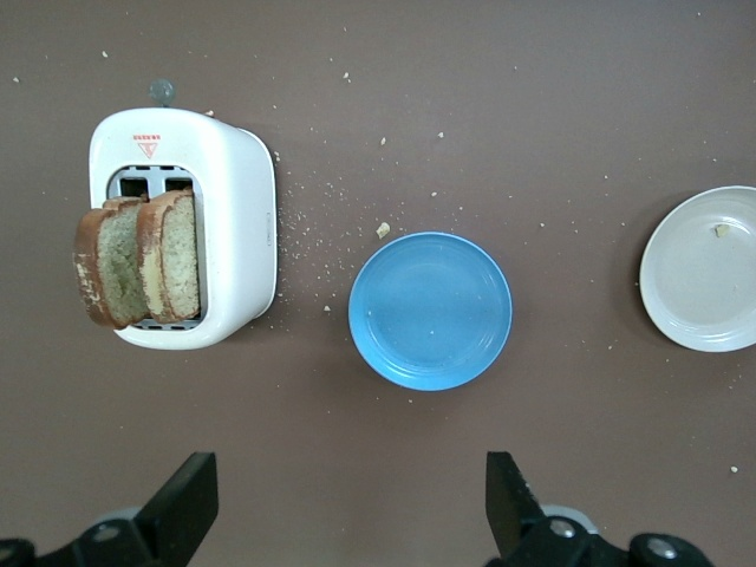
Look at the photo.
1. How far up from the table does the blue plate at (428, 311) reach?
Approx. 2 centimetres.
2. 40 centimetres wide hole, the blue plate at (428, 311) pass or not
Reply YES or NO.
YES.
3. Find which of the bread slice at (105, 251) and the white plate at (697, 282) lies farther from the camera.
The white plate.
